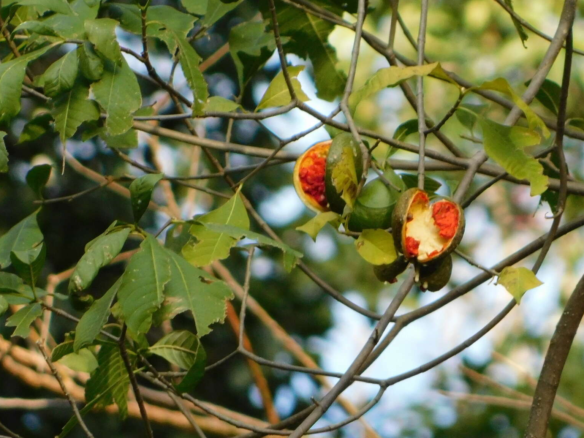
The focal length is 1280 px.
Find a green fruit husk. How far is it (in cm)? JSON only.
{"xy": [334, 160], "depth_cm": 57.7}
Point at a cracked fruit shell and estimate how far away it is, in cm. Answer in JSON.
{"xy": [322, 173], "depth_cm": 63.7}
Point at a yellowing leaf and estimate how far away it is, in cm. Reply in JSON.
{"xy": [395, 79], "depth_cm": 56.1}
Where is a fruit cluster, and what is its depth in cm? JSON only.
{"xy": [383, 212], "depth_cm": 58.6}
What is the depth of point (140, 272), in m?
0.56
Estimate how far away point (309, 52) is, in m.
0.84
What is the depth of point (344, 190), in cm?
58.0
